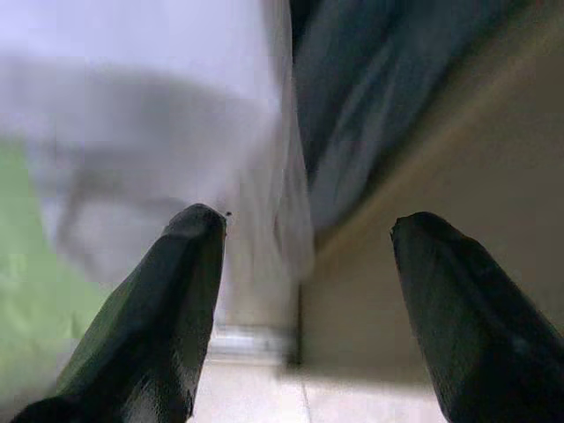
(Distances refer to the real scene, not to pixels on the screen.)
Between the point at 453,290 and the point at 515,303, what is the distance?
0.011m

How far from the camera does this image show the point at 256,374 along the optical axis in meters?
0.684

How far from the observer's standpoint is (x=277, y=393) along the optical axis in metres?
0.681

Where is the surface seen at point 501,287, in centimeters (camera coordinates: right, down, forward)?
(4.0, 1.4, 6.4)

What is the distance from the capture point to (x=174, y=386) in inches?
2.45

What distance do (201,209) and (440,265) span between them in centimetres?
5.9

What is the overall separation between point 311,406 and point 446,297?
2.338 feet

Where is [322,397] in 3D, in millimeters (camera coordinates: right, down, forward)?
(79, 366, 698)

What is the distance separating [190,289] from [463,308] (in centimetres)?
5.0

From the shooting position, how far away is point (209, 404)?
0.646m

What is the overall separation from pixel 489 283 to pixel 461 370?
0.057 ft

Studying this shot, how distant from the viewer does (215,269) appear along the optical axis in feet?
0.284

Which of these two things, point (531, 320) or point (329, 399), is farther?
point (329, 399)

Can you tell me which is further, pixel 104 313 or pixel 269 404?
pixel 269 404

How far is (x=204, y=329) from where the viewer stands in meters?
0.078

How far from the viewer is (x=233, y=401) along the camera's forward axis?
2.156 feet

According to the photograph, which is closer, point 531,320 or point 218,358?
point 531,320

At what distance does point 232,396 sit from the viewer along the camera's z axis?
661 millimetres

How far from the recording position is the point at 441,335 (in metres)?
0.075

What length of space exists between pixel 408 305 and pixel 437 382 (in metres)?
0.022

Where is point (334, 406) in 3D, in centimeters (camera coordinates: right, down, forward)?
(10.3, 38.4, 69.8)
